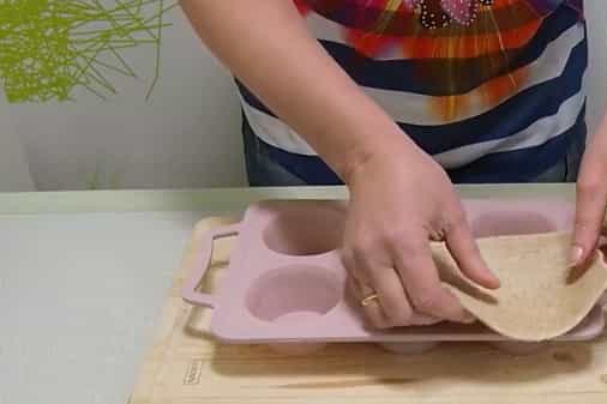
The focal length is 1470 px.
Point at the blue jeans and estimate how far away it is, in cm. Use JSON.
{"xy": [286, 176], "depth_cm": 119.8}
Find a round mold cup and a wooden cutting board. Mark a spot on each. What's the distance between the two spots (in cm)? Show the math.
Round mold cup: at (294, 300), depth ≈ 100.5 cm
Wooden cutting board: at (449, 377), depth ≈ 95.8 cm
Offset across the image ≈ 11.6 cm
Depth offset = 100.5 - 95.8 = 4.7 cm
Straight-line distance = √(offset across the image² + depth offset²) = √(11.6² + 4.7²) = 12.5 cm
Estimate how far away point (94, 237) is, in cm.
112.9
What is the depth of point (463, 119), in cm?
114.8
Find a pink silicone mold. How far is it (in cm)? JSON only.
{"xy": [316, 279], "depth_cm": 99.8}
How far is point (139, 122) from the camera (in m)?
1.498
